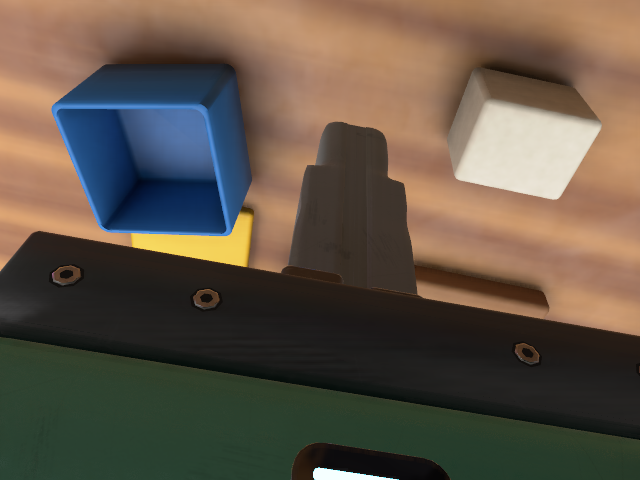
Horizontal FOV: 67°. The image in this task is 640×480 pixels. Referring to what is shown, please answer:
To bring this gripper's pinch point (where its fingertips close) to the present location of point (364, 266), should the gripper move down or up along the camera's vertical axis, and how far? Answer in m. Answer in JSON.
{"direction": "down", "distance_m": 0.035}

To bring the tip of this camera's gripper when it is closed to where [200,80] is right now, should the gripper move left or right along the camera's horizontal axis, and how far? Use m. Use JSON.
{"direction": "left", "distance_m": 0.064}

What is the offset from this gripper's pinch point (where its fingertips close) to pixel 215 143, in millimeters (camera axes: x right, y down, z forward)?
(-55, -12, 49)

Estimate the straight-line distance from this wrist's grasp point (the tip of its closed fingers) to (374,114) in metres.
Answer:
0.093

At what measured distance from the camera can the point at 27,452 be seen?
5.2 centimetres

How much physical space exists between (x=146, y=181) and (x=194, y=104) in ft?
0.323

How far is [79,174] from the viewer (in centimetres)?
22.7

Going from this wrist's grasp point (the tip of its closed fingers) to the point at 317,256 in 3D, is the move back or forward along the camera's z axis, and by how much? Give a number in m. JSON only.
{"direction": "back", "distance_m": 0.059}

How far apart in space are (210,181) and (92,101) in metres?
0.084

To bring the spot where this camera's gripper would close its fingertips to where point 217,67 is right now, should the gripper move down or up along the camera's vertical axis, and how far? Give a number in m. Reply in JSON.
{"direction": "up", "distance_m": 0.053}

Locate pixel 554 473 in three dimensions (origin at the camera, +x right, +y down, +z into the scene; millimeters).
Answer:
(29, 29, 61)

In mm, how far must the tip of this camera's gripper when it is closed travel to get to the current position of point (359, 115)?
93

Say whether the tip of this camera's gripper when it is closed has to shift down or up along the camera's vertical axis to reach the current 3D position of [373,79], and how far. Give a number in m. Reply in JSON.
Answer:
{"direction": "up", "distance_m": 0.048}

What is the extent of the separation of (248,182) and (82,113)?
3.42 inches

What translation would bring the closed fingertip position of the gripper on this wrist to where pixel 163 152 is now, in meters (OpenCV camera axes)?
(-0.097, -0.019, 0.109)

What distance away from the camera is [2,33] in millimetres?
240

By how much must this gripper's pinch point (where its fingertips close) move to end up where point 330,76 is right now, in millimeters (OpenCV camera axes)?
(-5, -50, 74)

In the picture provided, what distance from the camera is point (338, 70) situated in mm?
234

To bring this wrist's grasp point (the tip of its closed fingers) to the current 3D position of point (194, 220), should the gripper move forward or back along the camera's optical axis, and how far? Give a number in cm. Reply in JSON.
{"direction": "forward", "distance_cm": 8.8}

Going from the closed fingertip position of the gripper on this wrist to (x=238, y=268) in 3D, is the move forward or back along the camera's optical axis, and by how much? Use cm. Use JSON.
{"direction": "back", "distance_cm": 8.3}
